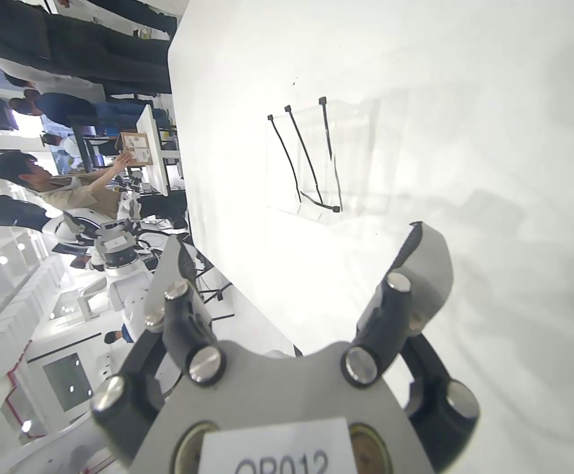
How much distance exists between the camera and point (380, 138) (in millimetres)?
162

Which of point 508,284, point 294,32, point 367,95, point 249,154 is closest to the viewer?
point 508,284

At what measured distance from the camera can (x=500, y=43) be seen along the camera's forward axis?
0.338 feet

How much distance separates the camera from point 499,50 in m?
0.104

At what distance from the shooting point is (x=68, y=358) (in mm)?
3409

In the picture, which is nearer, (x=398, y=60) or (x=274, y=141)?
(x=398, y=60)

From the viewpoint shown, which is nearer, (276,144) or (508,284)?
(508,284)

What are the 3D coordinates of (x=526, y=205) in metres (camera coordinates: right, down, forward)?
(0.122, -0.009, 0.109)

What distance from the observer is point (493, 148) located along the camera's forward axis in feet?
0.377

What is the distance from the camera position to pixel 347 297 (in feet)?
0.718

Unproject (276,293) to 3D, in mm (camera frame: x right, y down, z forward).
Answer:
(-45, 124, 345)

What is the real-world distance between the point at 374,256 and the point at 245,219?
28.2 centimetres

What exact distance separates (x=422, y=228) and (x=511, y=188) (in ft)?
0.221

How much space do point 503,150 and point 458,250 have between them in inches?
2.58

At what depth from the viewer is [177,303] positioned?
76 mm

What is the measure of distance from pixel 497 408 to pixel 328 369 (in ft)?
0.563

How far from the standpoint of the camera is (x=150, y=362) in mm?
73
